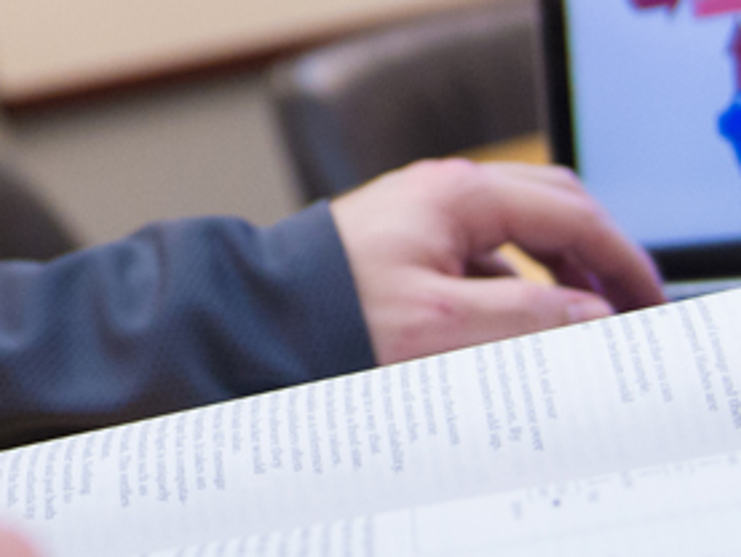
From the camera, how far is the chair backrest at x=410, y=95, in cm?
168.6 centimeters.

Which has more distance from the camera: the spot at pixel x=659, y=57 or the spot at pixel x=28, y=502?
The spot at pixel x=659, y=57.

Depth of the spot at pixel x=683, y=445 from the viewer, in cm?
65.7 centimeters.

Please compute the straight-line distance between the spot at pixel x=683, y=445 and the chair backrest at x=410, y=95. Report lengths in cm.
106.3 centimeters.

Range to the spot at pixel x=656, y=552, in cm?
58.5 centimeters.

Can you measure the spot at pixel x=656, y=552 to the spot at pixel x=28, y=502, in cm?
20.7 centimeters.

